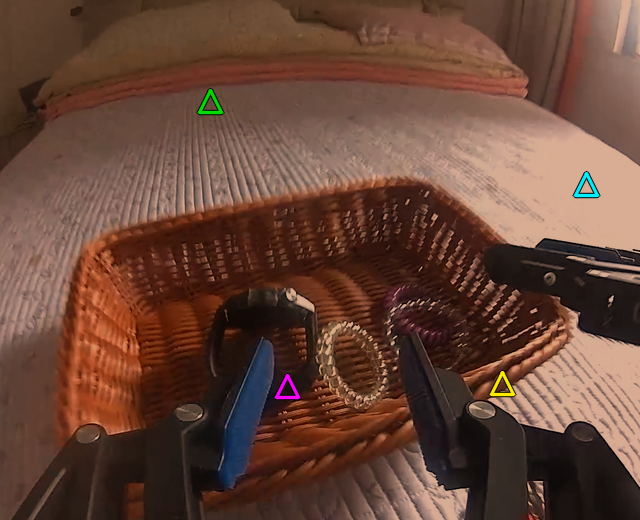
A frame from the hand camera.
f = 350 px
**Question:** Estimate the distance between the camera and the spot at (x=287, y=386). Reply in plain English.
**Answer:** About 170 mm from the camera.

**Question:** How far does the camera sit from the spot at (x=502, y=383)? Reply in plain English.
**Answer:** Close to 144 mm.

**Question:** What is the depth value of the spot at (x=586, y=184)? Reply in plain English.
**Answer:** It's roughly 522 mm from the lens.

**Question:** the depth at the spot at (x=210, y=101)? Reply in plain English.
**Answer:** 725 mm from the camera.

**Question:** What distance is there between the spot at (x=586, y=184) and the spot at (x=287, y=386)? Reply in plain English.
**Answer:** Best guess: 664 mm.

